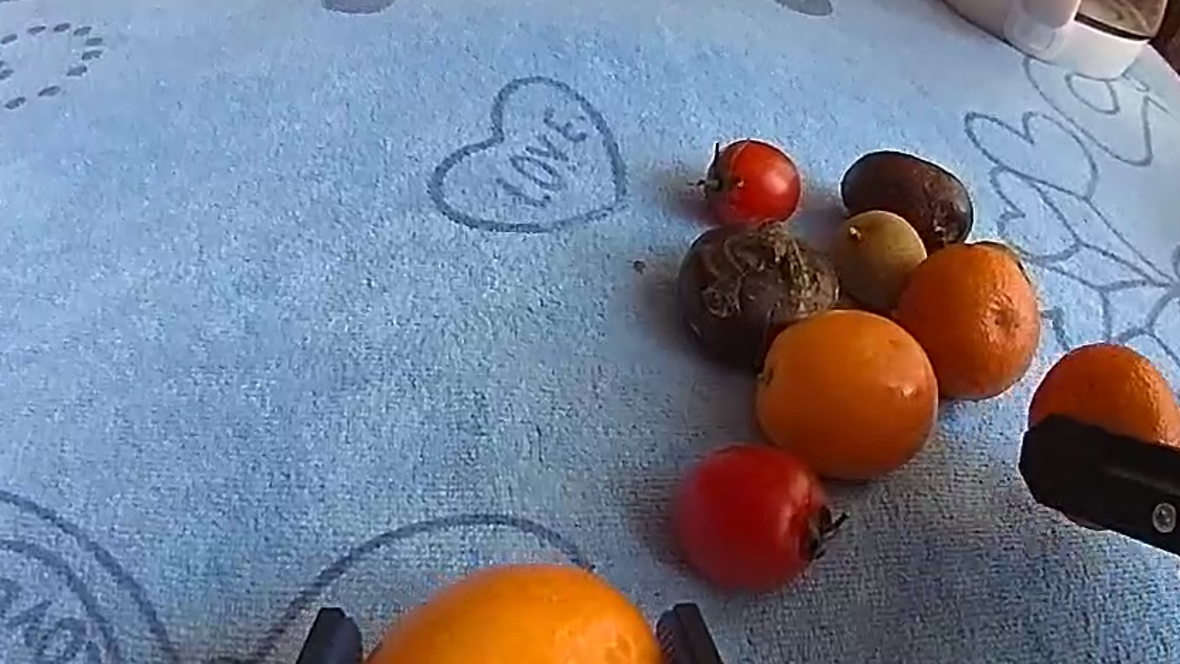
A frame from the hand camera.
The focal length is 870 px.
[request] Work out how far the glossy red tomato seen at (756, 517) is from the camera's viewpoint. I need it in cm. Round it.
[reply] Roughly 15 cm.
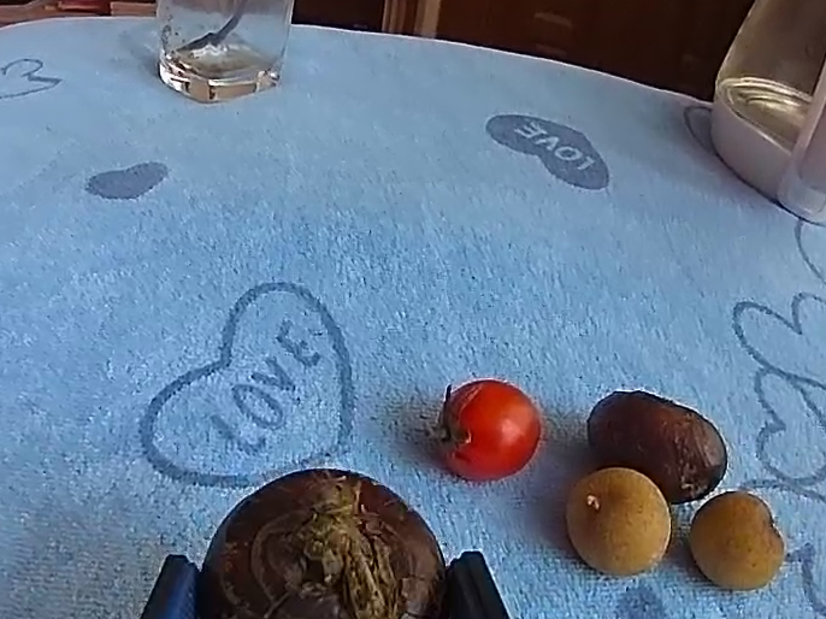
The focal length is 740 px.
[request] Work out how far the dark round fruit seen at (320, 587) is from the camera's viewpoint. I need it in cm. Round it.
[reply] Roughly 10 cm.
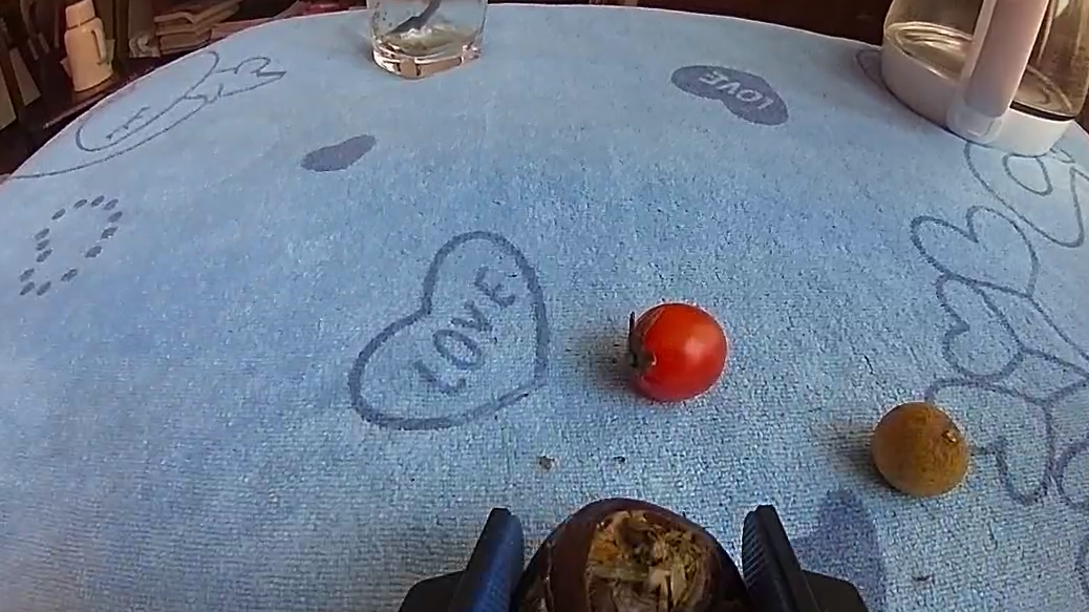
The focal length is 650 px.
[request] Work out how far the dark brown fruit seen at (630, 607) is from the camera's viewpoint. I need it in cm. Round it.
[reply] Roughly 10 cm.
